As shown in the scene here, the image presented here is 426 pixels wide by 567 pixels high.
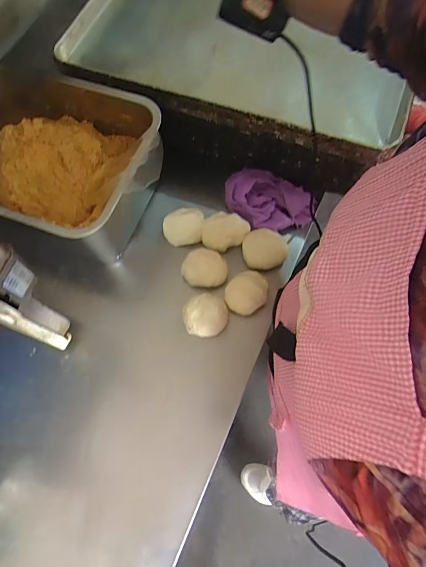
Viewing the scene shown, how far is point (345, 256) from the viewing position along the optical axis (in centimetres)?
31.0

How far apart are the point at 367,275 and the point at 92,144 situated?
53.3 cm

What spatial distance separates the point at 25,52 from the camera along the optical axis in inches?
37.24

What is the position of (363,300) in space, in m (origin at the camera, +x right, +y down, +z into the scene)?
(0.112, 0.013, 0.278)

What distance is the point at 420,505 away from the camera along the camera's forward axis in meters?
0.21

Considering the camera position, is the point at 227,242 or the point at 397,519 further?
the point at 227,242

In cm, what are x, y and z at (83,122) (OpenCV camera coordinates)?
(-23.5, -29.4, 68.1)

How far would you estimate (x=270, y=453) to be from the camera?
4.193 ft

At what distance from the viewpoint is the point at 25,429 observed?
567mm

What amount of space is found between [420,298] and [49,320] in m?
0.48

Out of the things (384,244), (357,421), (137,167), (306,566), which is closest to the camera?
(357,421)

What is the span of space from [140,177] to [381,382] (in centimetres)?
39.7

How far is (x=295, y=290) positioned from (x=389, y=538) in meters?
0.27

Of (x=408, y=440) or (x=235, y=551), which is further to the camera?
(x=235, y=551)

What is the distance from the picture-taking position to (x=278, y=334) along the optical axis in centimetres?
42.8

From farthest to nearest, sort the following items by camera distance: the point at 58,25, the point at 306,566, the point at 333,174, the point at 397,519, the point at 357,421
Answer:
the point at 306,566
the point at 58,25
the point at 333,174
the point at 357,421
the point at 397,519

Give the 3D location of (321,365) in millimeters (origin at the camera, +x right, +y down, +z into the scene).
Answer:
(88, 67, 304)

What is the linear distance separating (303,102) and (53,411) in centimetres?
64.6

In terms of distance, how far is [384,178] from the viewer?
32.0 cm

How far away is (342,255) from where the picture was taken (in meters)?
0.31

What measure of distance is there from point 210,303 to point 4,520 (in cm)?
42.2

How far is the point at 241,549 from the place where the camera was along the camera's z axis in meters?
1.18

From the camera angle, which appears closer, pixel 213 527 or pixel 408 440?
pixel 408 440
